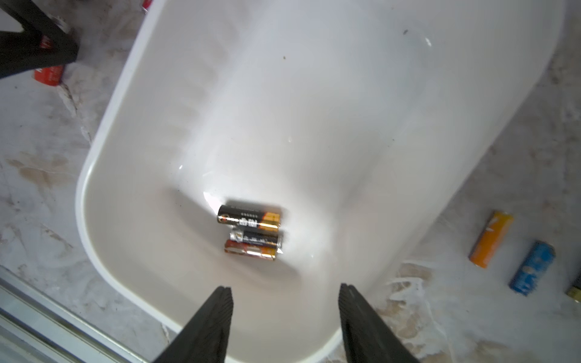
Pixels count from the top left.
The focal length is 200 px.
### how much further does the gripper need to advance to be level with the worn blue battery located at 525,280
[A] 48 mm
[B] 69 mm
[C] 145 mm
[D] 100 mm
A

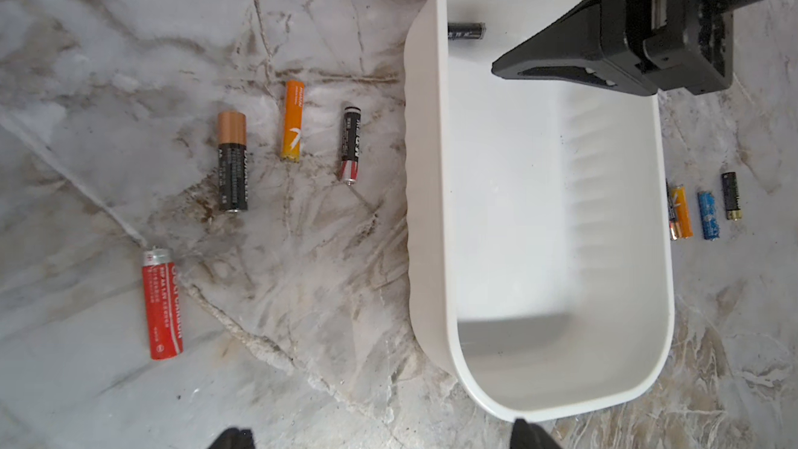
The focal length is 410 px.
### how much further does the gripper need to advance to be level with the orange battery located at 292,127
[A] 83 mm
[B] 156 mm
B

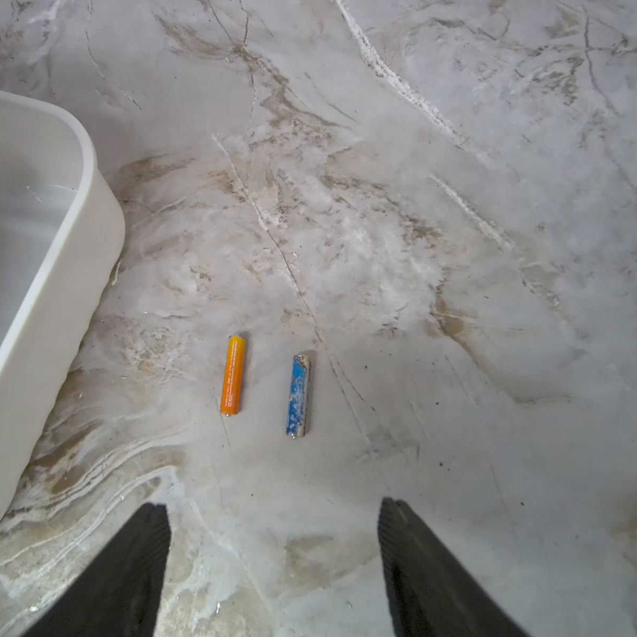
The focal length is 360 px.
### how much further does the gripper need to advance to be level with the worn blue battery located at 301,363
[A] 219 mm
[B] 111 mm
B

